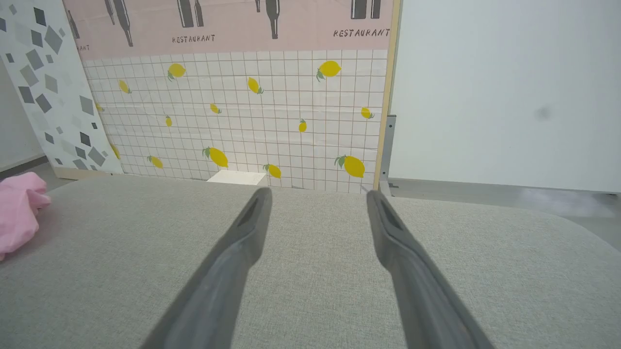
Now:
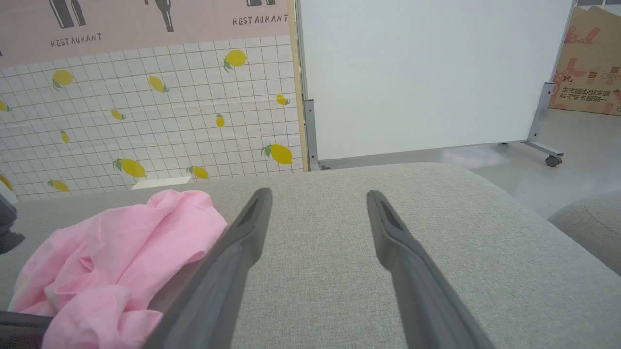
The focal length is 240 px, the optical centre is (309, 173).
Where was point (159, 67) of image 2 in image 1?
[258, 70]
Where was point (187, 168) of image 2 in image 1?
[264, 166]
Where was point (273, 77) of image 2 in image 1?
[363, 90]
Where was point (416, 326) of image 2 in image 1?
on the gripper
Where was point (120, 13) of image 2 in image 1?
[234, 18]
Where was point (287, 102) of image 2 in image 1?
[371, 116]
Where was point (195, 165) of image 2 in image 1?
[271, 164]
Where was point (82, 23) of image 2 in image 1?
[201, 24]
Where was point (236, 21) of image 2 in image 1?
[336, 33]
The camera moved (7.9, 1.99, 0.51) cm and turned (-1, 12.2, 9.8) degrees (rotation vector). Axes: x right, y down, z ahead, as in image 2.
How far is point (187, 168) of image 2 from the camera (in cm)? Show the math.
In image 1: (264, 166)
Lens distortion: small
Without the rotation = (264, 166) rotated by (1, -12.2, -9.8) degrees = (207, 174)
Parallax in x = 207 - 187 = 20 px
Pixels from centre = 207 - 309 = -102 px
Depth = (focal length * move right - pixels from centre * move ahead) / parallax = (240 * 7.9 - (-102) * 0.51) / 20 = (1896 - (-52.02)) / 20 = 1948.02 / 20 = 97.4 cm
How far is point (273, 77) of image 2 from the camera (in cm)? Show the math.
In image 1: (363, 90)
Lens distortion: small
Without the rotation = (363, 90) rotated by (1, -12.2, -9.8) degrees = (296, 83)
Parallax in x = 296 - 273 = 23 px
Pixels from centre = 296 - 309 = -13 px
Depth = (focal length * move right - pixels from centre * move ahead) / parallax = (240 * 7.9 - (-13) * 0.51) / 23 = (1896 - (-6.63)) / 23 = 1902.63 / 23 = 82.7 cm
